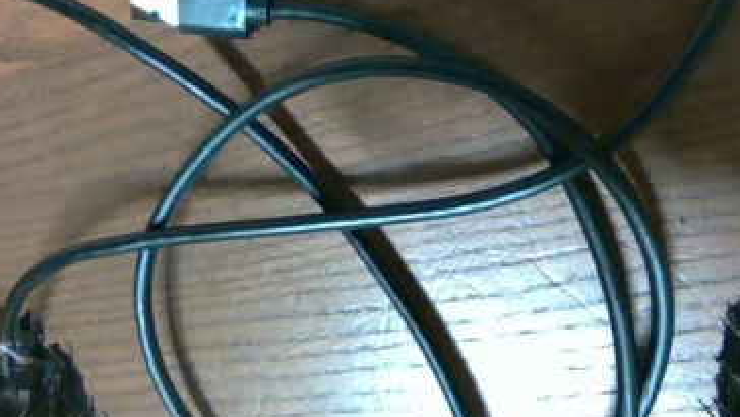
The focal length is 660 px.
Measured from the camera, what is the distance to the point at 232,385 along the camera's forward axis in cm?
18.5

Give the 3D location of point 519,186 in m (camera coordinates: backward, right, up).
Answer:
(-0.140, 0.032, 0.005)

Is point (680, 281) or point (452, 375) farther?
point (452, 375)

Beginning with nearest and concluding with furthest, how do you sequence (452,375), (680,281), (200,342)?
(680,281)
(452,375)
(200,342)

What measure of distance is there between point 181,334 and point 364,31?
3.87 inches

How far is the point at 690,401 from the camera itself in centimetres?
14.6

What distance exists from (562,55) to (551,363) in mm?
70

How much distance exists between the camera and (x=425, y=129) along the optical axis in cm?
15.4

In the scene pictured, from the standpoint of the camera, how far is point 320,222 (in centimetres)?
15.5

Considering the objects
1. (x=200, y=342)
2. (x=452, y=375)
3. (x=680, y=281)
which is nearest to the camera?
(x=680, y=281)

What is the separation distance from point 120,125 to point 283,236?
0.184 feet

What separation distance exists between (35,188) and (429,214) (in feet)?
0.398

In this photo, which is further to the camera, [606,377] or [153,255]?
[153,255]

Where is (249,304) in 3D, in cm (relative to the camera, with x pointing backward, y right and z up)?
(-17.9, -3.2, -2.5)

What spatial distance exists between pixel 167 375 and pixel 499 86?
0.389 feet

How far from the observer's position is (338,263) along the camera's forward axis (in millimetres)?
168

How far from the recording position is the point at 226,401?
0.612 ft

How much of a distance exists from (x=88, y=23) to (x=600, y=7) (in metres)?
0.130

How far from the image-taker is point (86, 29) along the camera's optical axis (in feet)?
0.587

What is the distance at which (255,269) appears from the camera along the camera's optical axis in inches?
6.93

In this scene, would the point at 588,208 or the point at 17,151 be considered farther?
the point at 17,151

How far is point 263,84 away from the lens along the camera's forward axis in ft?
0.542

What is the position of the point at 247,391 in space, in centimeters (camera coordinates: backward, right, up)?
(-18.4, -3.3, -4.9)
